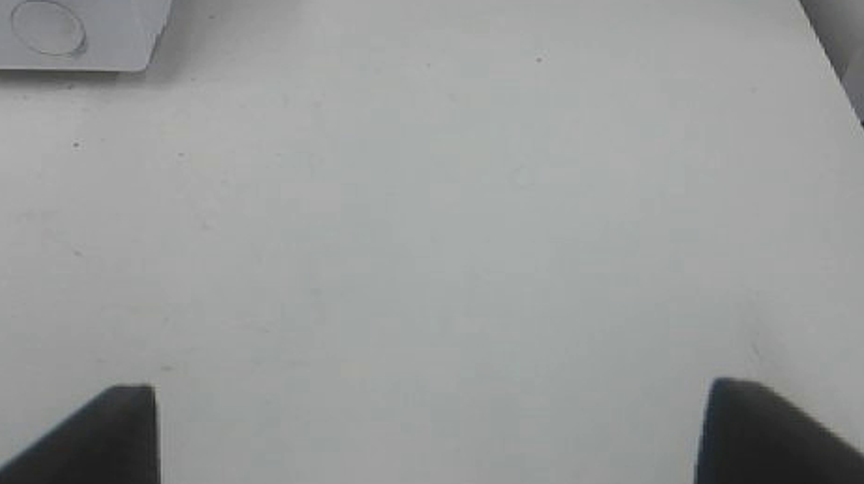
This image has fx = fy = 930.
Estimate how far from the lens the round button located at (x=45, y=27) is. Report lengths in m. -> Somewhere near 0.488 metres.
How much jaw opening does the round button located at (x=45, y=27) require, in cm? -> Around 3.6 centimetres across.
